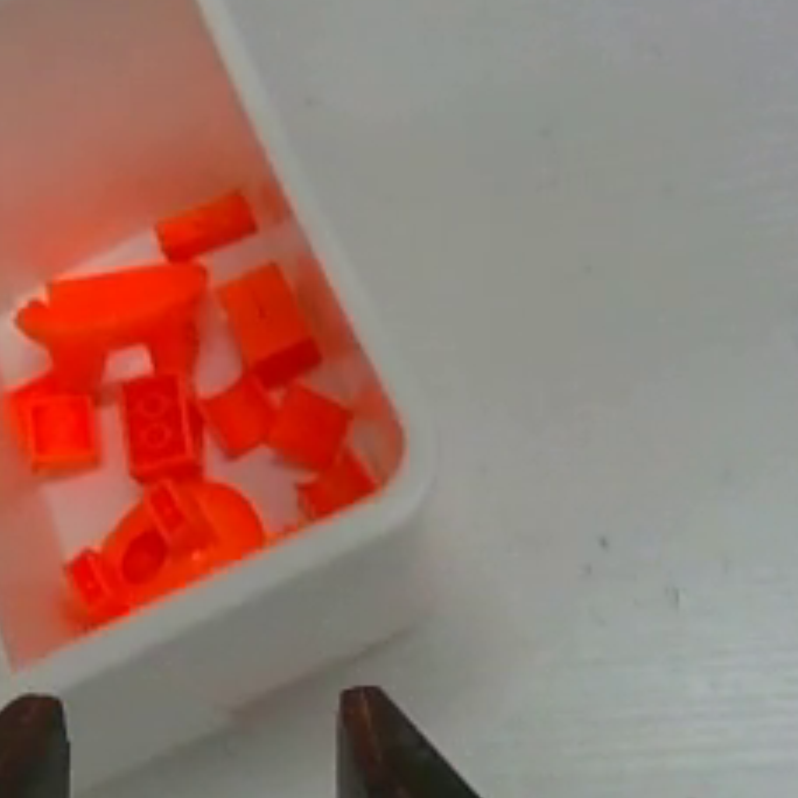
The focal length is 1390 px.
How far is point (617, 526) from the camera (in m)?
0.302
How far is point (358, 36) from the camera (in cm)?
35.6
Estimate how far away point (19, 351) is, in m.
0.350
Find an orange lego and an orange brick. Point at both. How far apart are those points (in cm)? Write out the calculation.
Orange lego: pixel (260, 306), depth ≈ 32.0 cm
Orange brick: pixel (306, 425), depth ≈ 31.5 cm
Offset across the image ≈ 3.0 cm
Depth offset = 32.0 − 31.5 = 0.5 cm
Distance = √(offset across the image² + depth offset²) = √(3.0² + 0.5²) = 3.0 cm
